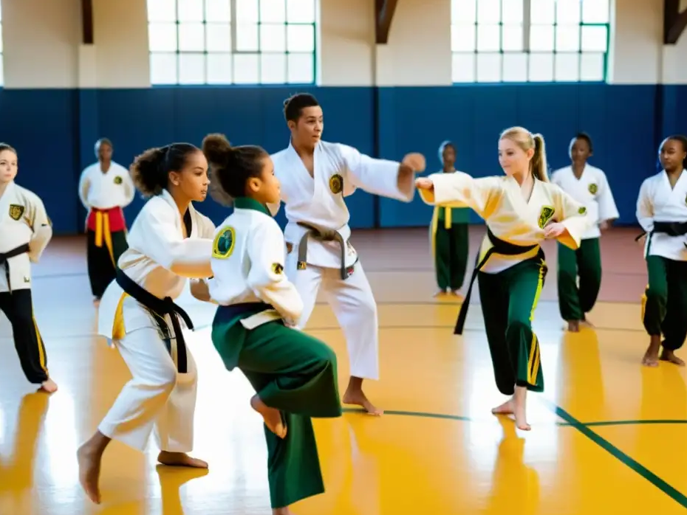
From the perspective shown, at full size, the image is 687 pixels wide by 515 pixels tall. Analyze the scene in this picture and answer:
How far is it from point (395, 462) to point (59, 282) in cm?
651

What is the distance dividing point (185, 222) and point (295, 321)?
0.83 metres

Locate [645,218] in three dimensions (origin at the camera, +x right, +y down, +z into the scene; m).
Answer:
(1.94, -0.25, 5.82)

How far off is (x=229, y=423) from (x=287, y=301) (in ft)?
5.53

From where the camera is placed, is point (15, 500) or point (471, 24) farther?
point (471, 24)

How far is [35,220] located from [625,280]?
624 cm

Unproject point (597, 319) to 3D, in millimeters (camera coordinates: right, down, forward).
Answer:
(2020, 495, 7179)

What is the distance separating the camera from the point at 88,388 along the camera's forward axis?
5113 mm

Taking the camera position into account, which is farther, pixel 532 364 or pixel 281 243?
pixel 532 364

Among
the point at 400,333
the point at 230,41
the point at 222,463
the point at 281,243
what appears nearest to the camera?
the point at 281,243

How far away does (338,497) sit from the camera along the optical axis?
11.5 ft

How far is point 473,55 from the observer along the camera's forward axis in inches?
592

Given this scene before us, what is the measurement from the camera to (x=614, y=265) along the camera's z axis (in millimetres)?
10459

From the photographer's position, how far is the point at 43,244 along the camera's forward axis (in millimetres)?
5184

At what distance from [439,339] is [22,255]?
2.88 m

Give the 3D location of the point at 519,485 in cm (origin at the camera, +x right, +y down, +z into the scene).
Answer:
(70, 91, 361)

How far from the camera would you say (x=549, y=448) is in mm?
4063

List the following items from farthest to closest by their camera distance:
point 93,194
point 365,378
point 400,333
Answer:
point 93,194
point 400,333
point 365,378

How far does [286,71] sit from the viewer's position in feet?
48.4

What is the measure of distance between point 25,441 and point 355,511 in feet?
5.71

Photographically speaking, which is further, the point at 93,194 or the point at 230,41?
the point at 230,41

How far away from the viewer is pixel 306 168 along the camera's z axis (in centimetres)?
448

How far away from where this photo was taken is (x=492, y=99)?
15102mm
